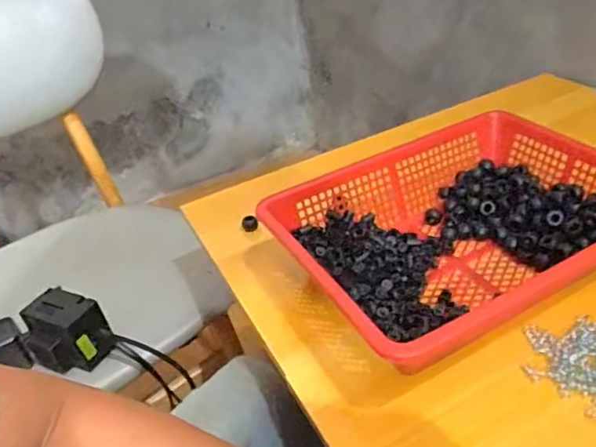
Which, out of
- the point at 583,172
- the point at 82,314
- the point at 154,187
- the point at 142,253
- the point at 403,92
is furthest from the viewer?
the point at 154,187

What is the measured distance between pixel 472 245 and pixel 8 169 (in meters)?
1.339

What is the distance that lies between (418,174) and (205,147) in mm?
1131

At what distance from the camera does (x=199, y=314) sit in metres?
0.655

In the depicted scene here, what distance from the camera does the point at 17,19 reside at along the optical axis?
2.535ft

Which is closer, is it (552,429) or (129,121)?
(552,429)

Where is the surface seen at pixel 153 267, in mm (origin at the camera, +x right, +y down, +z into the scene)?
(-195, 60, 731)

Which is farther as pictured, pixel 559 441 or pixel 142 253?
pixel 142 253

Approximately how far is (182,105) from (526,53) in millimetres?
914

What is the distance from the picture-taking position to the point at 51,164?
1456mm

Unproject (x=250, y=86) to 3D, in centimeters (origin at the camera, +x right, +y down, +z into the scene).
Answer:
(-14.8, -42.9, 167.7)

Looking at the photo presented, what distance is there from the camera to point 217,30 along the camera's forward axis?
4.588 ft

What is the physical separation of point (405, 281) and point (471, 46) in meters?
0.834

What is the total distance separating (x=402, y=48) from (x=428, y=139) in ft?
2.757

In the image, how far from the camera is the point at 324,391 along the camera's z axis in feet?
1.304

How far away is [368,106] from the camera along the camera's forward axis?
1.496m

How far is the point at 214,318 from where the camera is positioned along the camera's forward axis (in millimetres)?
667

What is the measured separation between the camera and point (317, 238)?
484 mm

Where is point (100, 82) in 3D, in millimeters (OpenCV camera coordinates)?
(-536, -384, 1484)

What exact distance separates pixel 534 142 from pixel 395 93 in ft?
2.946

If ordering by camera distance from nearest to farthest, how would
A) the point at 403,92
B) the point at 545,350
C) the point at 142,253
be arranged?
the point at 545,350, the point at 142,253, the point at 403,92

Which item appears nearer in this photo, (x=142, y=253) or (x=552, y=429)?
(x=552, y=429)

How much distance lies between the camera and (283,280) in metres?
0.506
